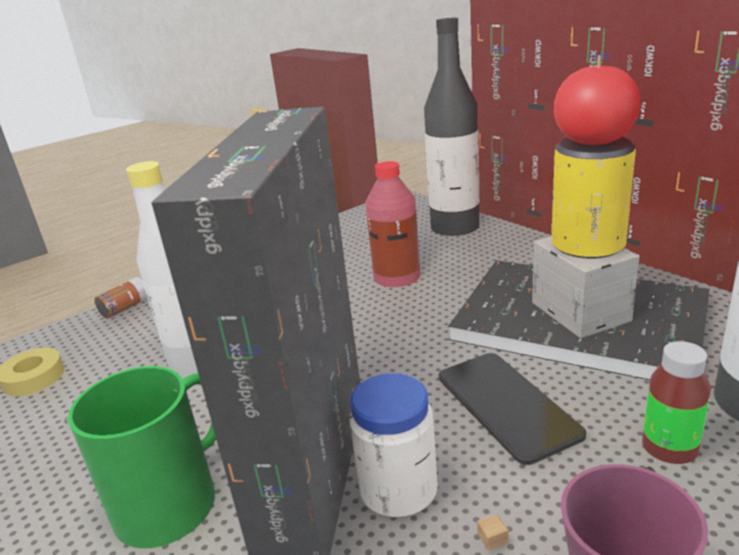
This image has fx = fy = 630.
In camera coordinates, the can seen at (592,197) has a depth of 0.603 m.
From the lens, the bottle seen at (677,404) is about 0.489 m away.
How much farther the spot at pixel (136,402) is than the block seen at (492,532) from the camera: 0.071 m.
